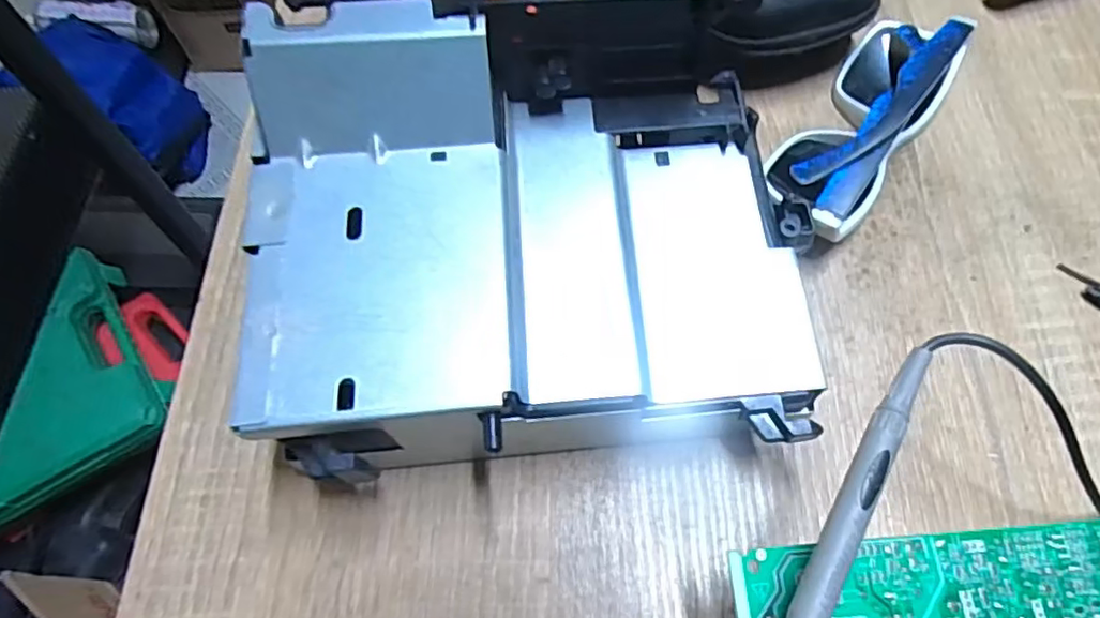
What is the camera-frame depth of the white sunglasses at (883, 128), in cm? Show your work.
Edges: (975, 21), (813, 231)
True size parallel to the image plane ~ 11.9 cm
Apparent size = sqrt((975 - 813)**2 + (231 - 21)**2) = 265 px
Focal length ~ 670 px
Distance from the camera = focal length * true size / apparent size = 670 * 11.9 / 265 = 30.1 cm
